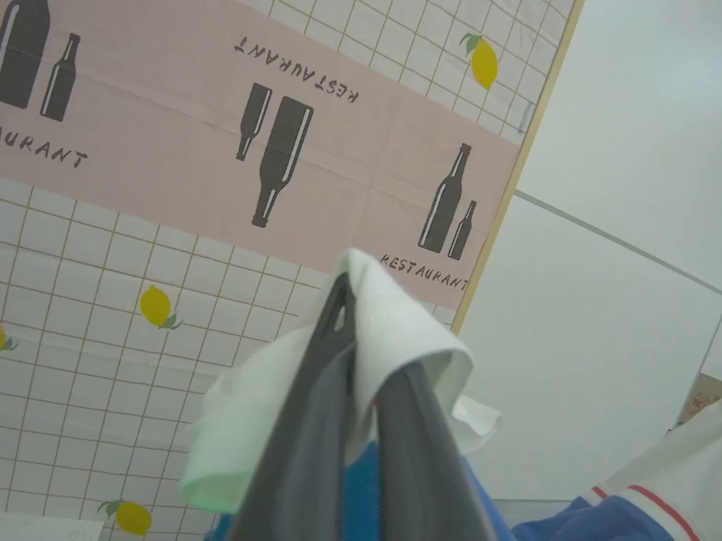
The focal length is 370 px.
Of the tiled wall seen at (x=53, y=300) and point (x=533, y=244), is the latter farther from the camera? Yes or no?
Yes.
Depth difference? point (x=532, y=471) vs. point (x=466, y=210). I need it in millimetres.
471 mm farther.
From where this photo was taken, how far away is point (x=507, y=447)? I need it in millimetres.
Its depth is about 1019 mm.
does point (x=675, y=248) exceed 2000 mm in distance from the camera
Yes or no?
No.
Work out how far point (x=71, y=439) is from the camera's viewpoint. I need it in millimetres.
481 mm from the camera.
